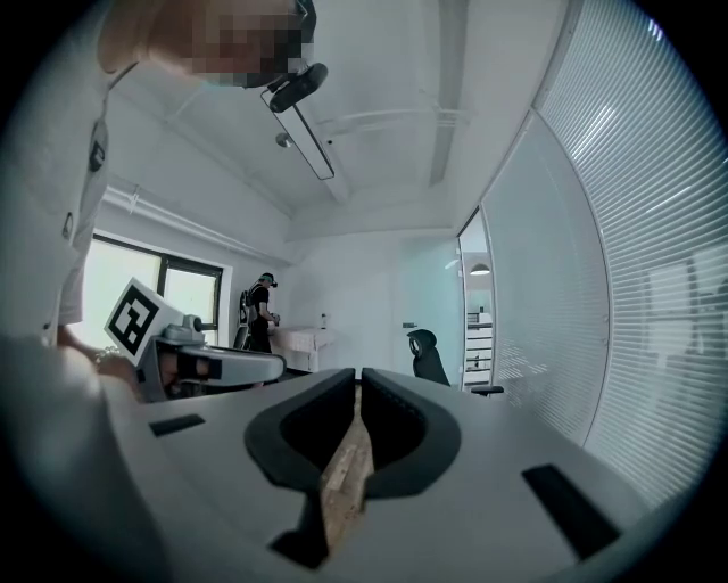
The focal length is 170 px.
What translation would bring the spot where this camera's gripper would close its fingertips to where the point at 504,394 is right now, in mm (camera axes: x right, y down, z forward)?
(1177, 852, 958)

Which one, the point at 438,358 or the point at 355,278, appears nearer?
the point at 438,358

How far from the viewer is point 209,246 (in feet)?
5.89

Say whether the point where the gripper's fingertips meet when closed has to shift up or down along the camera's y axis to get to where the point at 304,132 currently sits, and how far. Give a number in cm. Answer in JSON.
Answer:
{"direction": "up", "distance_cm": 148.2}

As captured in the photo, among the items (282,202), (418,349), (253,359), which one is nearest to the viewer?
(253,359)

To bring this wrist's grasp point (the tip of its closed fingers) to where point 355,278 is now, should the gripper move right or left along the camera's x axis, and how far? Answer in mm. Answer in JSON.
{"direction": "left", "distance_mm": 149}

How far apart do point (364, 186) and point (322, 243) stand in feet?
4.28

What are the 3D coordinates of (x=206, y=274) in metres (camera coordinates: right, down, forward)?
(-2.293, -0.171, 1.957)

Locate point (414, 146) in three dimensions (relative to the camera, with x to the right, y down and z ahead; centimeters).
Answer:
(70.0, -199.2, 198.5)

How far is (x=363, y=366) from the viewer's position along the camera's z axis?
256.4 centimetres

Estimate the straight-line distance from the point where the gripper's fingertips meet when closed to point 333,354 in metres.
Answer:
2.84

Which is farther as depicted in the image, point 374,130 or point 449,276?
point 449,276

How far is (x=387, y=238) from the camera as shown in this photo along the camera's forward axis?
2708mm

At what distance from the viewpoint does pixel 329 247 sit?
293.1cm

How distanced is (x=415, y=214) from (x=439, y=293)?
53.29 inches

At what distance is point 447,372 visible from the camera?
88.68 inches

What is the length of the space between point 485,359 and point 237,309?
3.98 m

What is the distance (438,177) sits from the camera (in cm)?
261.8

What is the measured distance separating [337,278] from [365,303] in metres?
0.64

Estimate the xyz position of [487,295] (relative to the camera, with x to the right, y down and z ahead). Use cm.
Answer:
(190.6, 13.5, 234.9)

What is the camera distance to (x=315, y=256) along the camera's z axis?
2.97 metres

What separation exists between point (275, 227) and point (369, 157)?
6.712 ft

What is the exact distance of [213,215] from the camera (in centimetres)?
169.9

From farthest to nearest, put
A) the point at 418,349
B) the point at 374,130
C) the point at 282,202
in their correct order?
the point at 282,202, the point at 374,130, the point at 418,349

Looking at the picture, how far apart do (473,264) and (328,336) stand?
2567mm

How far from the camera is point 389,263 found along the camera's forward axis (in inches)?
104.17
